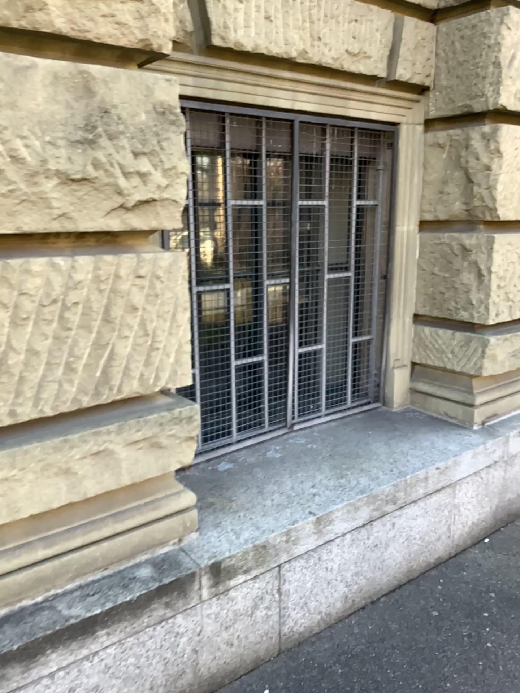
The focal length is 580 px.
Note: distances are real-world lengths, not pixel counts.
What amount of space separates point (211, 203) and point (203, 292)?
14.9 inches

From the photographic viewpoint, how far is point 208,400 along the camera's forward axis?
8.58ft

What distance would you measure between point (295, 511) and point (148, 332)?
3.00 ft

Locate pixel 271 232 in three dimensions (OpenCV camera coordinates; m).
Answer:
(0.06, -0.50, 2.73)

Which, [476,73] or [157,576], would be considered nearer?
[157,576]

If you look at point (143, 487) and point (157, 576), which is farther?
point (143, 487)

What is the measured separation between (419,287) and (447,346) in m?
0.36

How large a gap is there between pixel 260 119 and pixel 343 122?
0.46m

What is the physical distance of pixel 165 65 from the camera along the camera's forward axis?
208 cm

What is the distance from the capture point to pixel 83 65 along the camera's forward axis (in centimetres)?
159

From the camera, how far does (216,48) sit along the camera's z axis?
85.6 inches

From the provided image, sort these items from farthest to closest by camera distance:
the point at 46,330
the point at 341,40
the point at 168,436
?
the point at 341,40
the point at 168,436
the point at 46,330

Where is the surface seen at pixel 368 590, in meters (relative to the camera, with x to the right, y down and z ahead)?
(0.47, 1.08, 2.48)

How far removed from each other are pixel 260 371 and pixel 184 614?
48.7 inches

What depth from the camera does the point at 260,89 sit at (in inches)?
95.9

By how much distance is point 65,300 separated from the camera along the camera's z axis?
162 centimetres

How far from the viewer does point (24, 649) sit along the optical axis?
1569mm

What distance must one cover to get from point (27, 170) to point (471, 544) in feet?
8.68

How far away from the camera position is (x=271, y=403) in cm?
294

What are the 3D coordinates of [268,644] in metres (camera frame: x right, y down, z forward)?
(0.03, 1.13, 2.14)

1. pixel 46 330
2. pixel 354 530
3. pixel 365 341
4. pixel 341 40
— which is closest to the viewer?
pixel 46 330

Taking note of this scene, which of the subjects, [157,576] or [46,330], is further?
[157,576]

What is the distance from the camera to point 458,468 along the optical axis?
2.69m
